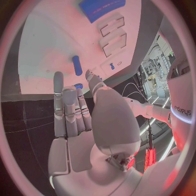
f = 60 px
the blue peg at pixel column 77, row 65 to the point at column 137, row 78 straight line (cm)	86.2
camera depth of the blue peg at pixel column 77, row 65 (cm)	11.0
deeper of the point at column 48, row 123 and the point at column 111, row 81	point at column 48, row 123
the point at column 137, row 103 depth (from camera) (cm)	34.5
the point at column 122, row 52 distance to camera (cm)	17.2
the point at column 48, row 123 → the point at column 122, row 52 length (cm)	92.5
